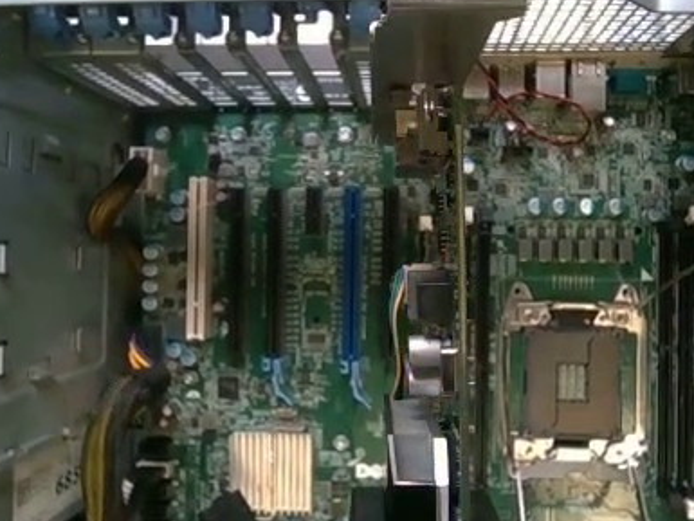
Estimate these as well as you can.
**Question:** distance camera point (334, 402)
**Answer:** Close to 38.1cm.

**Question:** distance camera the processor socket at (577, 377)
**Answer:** Close to 36.8cm.

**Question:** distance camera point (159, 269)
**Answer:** Close to 38.8cm.

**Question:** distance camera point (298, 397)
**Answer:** Close to 38.3cm.

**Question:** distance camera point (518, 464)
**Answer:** Close to 36.5cm.

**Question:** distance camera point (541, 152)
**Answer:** Close to 37.1cm.

